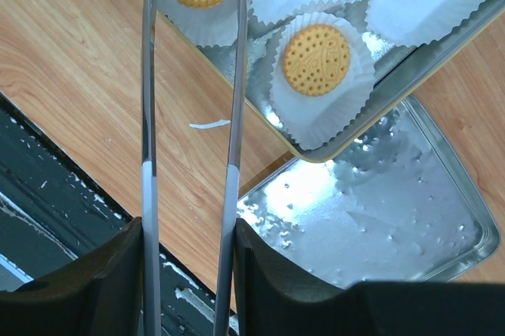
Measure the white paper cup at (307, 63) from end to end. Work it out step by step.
Real span ≈ 8.2 cm
Endpoints: (279, 31), (354, 118)
Span in the image = sqrt((354 - 279)^2 + (118 - 31)^2) = 115 px
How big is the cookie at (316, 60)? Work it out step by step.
Real span ≈ 4.8 cm
Endpoints: (293, 37), (339, 83)
Span in the image = sqrt((339 - 293)^2 + (83 - 37)^2) = 65 px
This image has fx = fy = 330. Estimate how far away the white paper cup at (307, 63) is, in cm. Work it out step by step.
Distance from the camera = focal length * real span / span in the image = 330 * 8.2 / 115 = 23.5 cm
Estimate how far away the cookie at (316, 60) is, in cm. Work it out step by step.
Distance from the camera = focal length * real span / span in the image = 330 * 4.8 / 65 = 24.4 cm
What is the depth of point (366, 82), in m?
0.237
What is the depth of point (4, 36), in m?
0.255
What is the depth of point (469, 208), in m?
0.285
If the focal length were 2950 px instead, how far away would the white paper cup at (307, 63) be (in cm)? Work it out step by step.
Distance from the camera = focal length * real span / span in the image = 2950 * 8.2 / 115 = 210.3 cm
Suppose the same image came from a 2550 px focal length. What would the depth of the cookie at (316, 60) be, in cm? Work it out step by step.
Distance from the camera = focal length * real span / span in the image = 2550 * 4.8 / 65 = 188.3 cm
